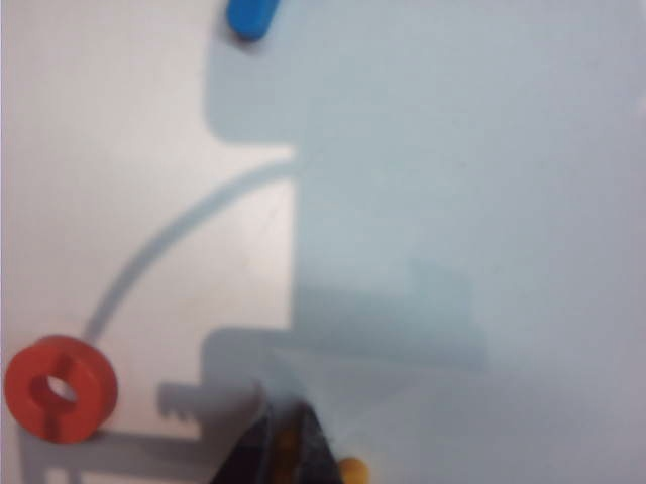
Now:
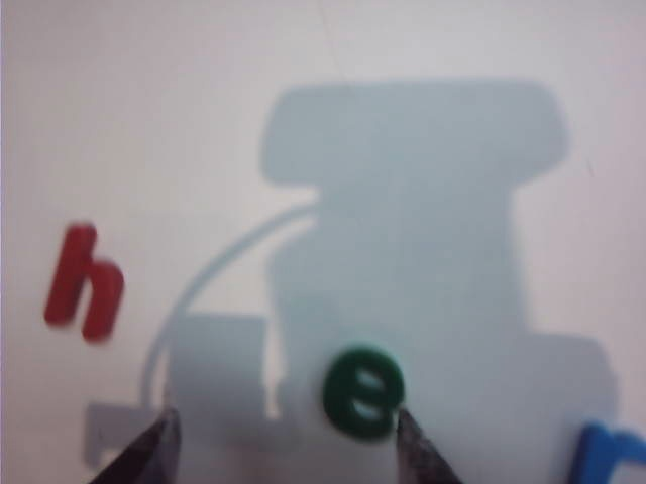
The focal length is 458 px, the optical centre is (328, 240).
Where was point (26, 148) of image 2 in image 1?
out of view
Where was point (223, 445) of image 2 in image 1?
out of view
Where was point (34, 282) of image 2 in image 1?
out of view
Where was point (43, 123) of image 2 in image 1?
out of view
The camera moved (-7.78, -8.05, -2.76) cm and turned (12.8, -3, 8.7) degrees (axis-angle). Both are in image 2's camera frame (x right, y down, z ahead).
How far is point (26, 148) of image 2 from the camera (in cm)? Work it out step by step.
In image 1: out of view, so can't triangulate
Estimated depth ≈ 14.5 cm
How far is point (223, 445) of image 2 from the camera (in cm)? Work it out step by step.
In image 1: out of view, so can't triangulate
Estimated depth ≈ 13.4 cm
